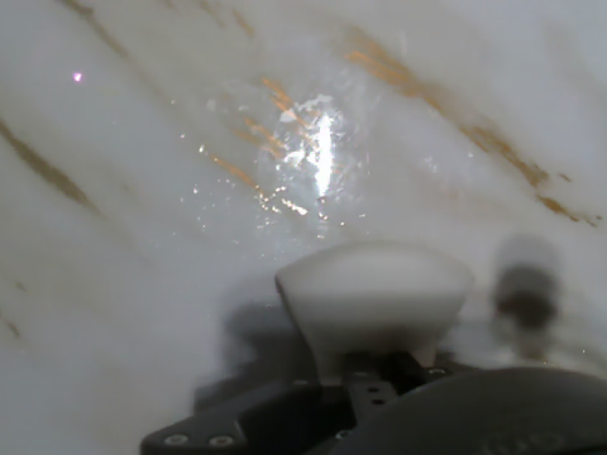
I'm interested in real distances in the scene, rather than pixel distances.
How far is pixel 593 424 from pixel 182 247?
183 mm

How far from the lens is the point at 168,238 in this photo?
0.784ft

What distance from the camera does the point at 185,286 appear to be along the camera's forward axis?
0.24m

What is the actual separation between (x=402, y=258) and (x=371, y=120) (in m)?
0.06

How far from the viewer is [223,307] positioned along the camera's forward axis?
240 millimetres

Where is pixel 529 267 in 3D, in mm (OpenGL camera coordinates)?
(95, -17, -245)

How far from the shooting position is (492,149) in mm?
245

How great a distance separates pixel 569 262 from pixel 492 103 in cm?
7.4

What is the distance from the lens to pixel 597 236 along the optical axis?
246 mm

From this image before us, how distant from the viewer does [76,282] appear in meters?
0.24

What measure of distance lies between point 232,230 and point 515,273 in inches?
4.75

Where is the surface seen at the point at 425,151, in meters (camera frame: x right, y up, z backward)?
(0.051, 0.032, -0.244)

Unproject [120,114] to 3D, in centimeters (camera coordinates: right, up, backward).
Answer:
(-7.7, 4.8, -23.9)

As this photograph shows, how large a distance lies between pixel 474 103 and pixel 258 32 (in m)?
0.10

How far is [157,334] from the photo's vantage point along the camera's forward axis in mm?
239

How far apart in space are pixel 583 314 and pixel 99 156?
214 mm

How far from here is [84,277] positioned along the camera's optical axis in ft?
0.78

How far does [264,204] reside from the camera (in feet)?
0.79
